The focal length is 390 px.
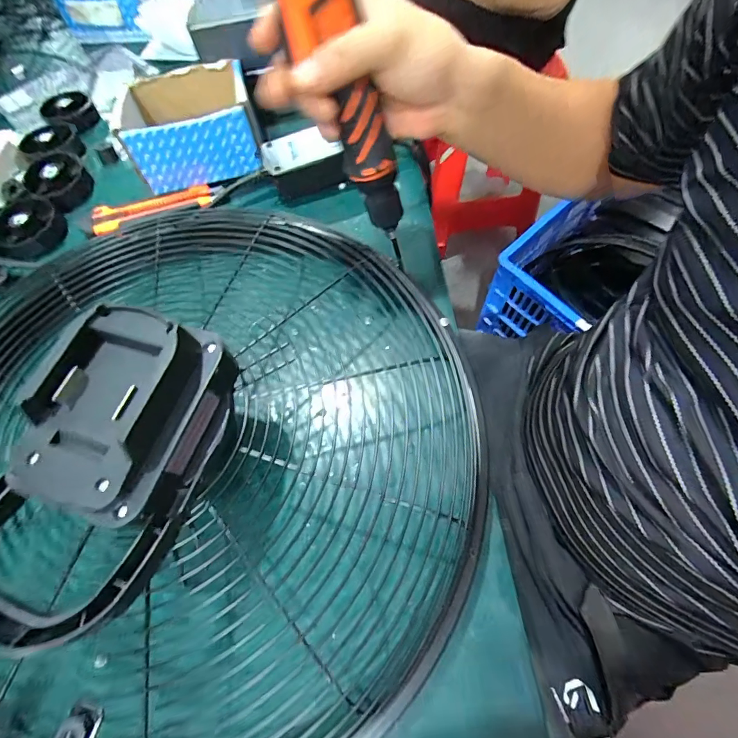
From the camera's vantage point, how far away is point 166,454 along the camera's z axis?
0.703 feet

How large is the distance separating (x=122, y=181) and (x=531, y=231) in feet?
2.33

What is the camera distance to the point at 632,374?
30.3 cm

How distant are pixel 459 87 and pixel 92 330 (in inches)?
11.22

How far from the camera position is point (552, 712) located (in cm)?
34.7

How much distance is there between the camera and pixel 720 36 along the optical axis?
21.5 centimetres

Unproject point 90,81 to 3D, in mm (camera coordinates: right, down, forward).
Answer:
(-414, -427, 573)

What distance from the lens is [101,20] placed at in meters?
0.58

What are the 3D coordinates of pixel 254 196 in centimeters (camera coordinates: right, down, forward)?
(-13.0, -19.6, 43.8)

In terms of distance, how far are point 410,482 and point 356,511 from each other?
0.05 meters

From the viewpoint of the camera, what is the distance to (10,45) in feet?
2.02

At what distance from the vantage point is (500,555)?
0.27 meters

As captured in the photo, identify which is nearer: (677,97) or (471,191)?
(677,97)

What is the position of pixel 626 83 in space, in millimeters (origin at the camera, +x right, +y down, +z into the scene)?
(209, -232, 314)

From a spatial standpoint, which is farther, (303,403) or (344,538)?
(303,403)

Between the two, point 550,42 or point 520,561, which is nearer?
point 520,561

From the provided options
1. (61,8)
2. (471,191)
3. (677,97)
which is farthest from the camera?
(471,191)

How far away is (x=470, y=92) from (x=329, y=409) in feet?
0.84

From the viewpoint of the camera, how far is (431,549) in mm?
278

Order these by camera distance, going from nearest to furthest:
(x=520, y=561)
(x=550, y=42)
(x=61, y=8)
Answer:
(x=520, y=561) < (x=61, y=8) < (x=550, y=42)

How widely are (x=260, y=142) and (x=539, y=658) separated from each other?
58.4 cm

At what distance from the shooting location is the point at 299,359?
34.9 centimetres

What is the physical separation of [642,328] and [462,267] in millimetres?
1065
